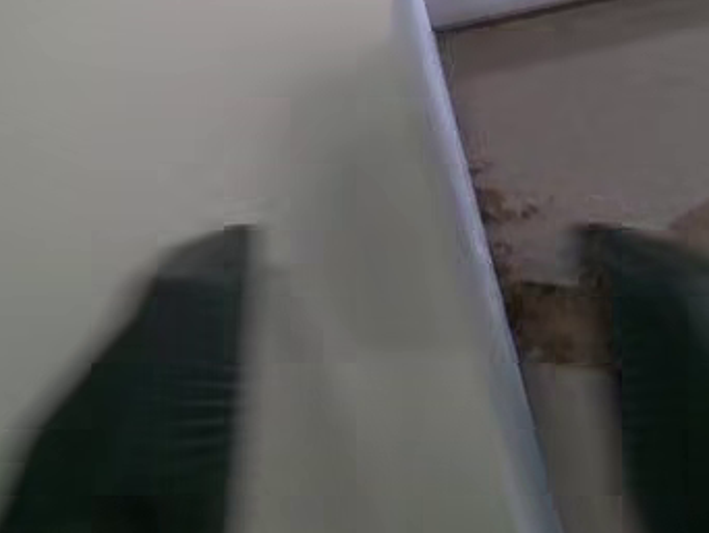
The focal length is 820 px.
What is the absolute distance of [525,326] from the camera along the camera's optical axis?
0.105 m

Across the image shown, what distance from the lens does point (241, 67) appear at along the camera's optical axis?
0.115 m

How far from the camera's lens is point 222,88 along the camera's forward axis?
115 millimetres

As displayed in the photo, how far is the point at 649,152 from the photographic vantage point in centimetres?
10.9

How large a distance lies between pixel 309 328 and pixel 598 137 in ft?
0.152

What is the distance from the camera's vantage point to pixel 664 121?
0.110 m

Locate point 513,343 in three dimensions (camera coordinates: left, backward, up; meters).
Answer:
(-0.019, -0.099, -0.009)

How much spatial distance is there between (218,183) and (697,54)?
0.069 metres

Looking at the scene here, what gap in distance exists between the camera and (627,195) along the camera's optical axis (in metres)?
0.108

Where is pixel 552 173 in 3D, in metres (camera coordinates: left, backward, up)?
(-0.027, -0.109, 0.013)

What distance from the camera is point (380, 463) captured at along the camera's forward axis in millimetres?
103

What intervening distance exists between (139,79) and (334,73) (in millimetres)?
28

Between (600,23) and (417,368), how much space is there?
54mm

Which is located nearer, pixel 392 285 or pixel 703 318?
pixel 703 318

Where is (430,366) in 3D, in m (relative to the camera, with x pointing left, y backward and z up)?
(-0.010, -0.107, -0.013)

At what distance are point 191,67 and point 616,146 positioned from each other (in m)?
0.060

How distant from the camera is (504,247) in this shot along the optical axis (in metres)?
0.108

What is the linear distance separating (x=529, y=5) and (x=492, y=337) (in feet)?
0.154

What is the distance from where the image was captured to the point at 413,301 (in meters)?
0.109

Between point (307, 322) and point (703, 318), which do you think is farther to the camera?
point (307, 322)

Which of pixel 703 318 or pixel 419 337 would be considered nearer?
pixel 703 318
